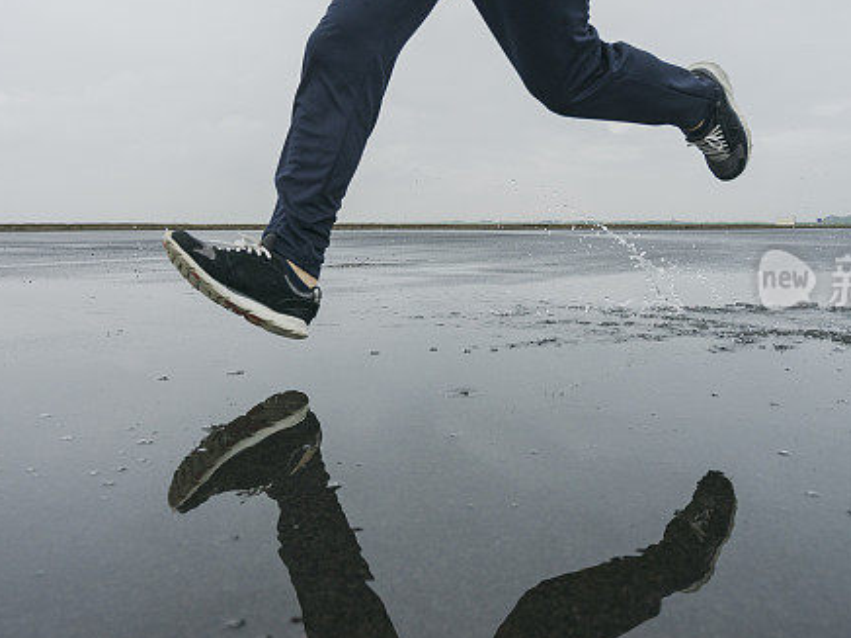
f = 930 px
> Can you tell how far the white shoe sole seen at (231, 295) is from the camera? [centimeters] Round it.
150 centimeters.
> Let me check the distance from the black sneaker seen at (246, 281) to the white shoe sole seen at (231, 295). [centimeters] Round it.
3 centimeters.
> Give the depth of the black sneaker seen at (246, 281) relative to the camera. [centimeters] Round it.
151 centimeters.
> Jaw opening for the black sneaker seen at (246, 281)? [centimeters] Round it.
12 centimeters.
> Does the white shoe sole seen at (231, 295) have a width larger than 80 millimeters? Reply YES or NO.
YES.
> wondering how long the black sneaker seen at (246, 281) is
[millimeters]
281 millimeters.
